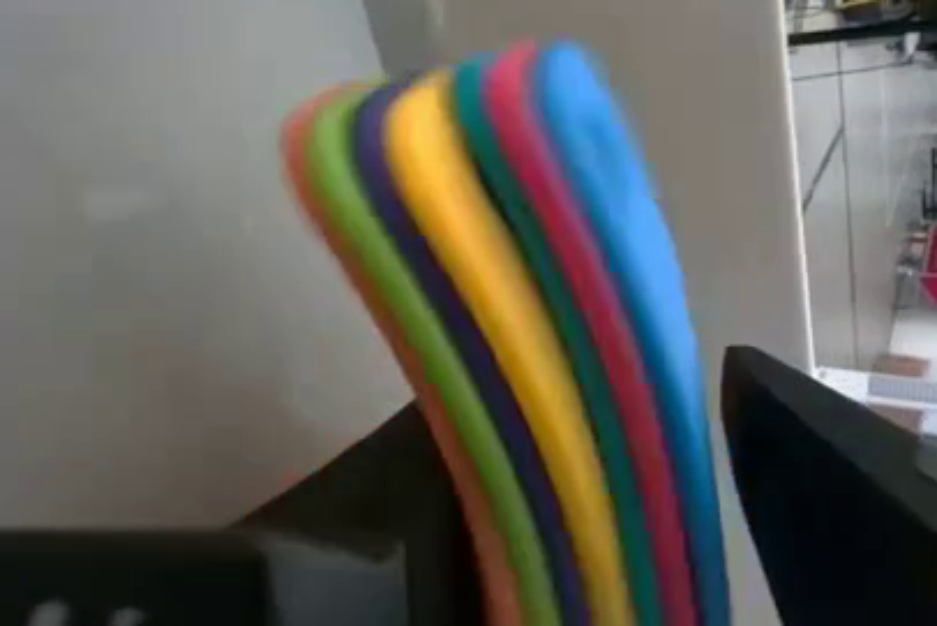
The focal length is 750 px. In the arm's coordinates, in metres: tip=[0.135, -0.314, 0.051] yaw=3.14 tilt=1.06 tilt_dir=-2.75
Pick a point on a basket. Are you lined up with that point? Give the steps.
Basket: pixel (51, 176)
Spot straight below the gripper: (354, 347)
Offset right in the image ~ -0.052 m
Offset up in the image ~ 0.028 m
Image right, in the arm's axes = (cos(yaw), sin(yaw)) = (cos(3.14), sin(3.14)) = (-1.000, 0.002)
Image up, in the arm's axes = (-sin(yaw), cos(yaw)) = (-0.002, -1.000)
Move = offset right * image right + offset up * image up = -0.052 * (-1.000, 0.002) + 0.028 * (-0.002, -1.000) = (0.052, -0.028) m
Target = tip + move = (0.135, -0.314) + (0.052, -0.028) = (0.187, -0.342) m
Length of the move = sqrt(0.052**2 + (-0.028)**2) = 0.059 m
Lined up (within 0.02 m)? 0.059 >= 0.02, so no
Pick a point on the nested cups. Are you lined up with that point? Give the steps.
Nested cups: pixel (488, 338)
Spot straight below the gripper: (354, 347)
Offset right in the image ~ -0.042 m (measured in the arm's xy plane; from this camera angle, the point appears right of the landing spot)
Offset up in the image ~ 0.011 m
Image right, in the arm's axes = (cos(yaw), sin(yaw)) = (cos(3.14), sin(3.14)) = (-1.000, 0.002)
Image up, in the arm's axes = (-sin(yaw), cos(yaw)) = (-0.002, -1.000)
Move = offset right * image right + offset up * image up = -0.042 * (-1.000, 0.002) + 0.011 * (-0.002, -1.000) = (0.042, -0.011) m
Target = tip + move = (0.135, -0.314) + (0.042, -0.011) = (0.177, -0.325) m
Length of the move = sqrt(0.042**2 + (-0.011)**2) = 0.043 m
Lined up (within 0.02 m)? 0.043 >= 0.02, so no
